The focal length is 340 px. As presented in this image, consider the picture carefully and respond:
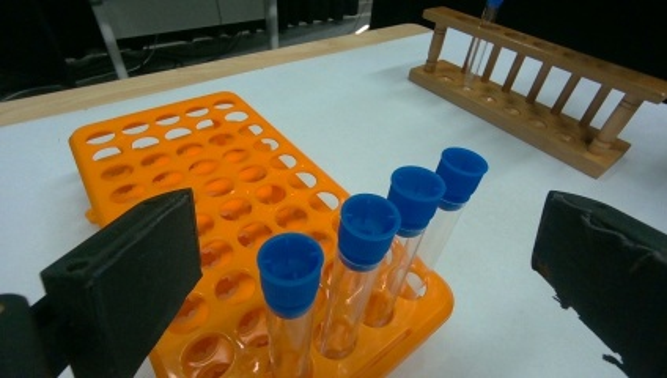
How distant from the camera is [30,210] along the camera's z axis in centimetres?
24.1

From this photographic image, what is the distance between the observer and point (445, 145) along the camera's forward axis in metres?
0.339

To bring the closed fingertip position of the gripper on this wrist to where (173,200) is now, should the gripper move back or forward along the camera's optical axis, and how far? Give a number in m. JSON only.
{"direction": "back", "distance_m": 0.035}

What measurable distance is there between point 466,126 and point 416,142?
72mm

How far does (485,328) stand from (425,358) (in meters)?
0.044

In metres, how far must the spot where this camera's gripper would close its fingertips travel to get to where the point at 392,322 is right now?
0.065

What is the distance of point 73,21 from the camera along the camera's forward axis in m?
1.647

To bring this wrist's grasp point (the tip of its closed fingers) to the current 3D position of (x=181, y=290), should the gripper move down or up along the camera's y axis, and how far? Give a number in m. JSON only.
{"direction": "down", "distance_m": 0.017}

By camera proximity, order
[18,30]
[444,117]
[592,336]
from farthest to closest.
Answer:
[18,30] > [444,117] > [592,336]

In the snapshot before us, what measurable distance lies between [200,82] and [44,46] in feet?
4.379

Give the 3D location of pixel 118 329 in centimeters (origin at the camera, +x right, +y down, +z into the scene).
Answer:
(-3.8, 2.5, 6.0)

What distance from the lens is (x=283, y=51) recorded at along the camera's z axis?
537 mm

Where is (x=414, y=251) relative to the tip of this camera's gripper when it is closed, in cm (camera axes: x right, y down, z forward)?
(1.8, 1.5, 0.6)

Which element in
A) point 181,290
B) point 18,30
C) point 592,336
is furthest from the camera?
point 18,30

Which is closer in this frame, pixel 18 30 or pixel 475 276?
pixel 475 276

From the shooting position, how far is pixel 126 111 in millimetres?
344

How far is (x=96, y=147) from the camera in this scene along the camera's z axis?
22.2cm

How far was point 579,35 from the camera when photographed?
79.1 centimetres

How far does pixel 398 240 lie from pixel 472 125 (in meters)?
0.305

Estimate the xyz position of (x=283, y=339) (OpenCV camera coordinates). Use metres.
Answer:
(-0.014, 0.044, 0.100)

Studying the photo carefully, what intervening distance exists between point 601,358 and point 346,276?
0.612ft

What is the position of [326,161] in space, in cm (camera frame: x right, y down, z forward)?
(-0.5, -2.5, 30.7)

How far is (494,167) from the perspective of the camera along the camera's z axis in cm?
31.8

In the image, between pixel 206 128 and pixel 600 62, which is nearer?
pixel 206 128

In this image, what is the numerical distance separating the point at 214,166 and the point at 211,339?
11.4 centimetres

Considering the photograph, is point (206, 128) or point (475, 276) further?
point (206, 128)

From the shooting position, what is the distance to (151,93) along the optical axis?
40.8cm
